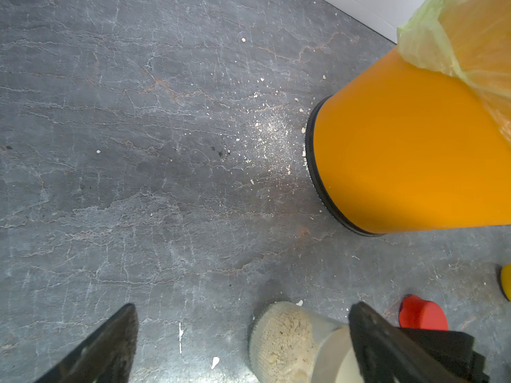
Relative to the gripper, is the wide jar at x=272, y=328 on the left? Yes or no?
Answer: No.
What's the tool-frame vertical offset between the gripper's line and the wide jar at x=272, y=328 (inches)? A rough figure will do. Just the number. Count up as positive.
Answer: -5
